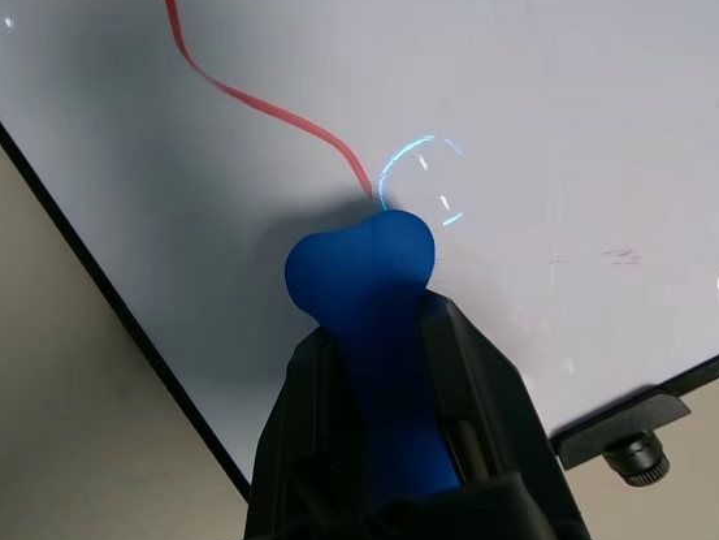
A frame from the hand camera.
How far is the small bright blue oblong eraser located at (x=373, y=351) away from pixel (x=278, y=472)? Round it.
5 cm

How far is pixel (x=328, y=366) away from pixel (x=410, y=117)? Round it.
8 cm

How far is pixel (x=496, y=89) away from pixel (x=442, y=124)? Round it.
2 cm

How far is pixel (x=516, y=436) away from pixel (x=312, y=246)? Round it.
7 cm

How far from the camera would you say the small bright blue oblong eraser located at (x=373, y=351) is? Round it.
The depth is 13 cm.

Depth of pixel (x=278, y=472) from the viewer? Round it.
Pixel (x=278, y=472) sits about 9 cm away.

